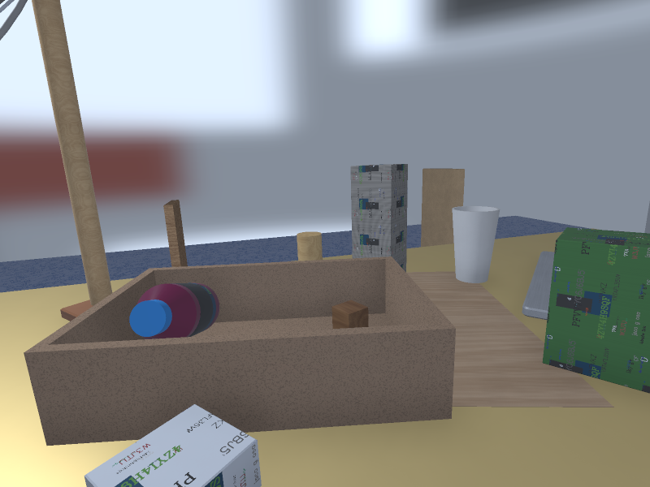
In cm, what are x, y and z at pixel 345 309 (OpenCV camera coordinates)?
(2.3, 7.4, 40.1)

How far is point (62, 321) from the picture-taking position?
1.563 feet

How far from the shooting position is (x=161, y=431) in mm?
223

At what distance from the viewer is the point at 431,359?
0.26 meters

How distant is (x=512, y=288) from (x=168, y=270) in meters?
0.48

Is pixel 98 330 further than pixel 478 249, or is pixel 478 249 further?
pixel 478 249

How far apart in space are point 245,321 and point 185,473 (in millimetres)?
261

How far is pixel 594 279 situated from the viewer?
0.989 ft

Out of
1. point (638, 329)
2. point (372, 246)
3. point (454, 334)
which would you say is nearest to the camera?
point (454, 334)

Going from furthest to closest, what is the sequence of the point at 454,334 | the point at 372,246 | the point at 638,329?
the point at 372,246 → the point at 638,329 → the point at 454,334

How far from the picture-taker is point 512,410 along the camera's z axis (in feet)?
0.92

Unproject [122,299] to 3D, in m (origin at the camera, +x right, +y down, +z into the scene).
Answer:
(-0.201, 0.056, 0.356)

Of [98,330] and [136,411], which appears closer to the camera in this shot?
[136,411]

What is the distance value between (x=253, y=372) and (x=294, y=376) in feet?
0.10

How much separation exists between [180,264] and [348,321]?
245.1cm

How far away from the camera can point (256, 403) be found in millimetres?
262

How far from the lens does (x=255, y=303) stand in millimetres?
446

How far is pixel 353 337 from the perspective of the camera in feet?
0.83

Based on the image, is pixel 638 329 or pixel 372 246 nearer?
pixel 638 329

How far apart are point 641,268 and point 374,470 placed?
0.838ft

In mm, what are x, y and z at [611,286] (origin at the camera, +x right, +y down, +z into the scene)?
(236, 36, 295)

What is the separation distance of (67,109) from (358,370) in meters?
0.46

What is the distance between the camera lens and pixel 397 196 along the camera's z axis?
20.46 inches
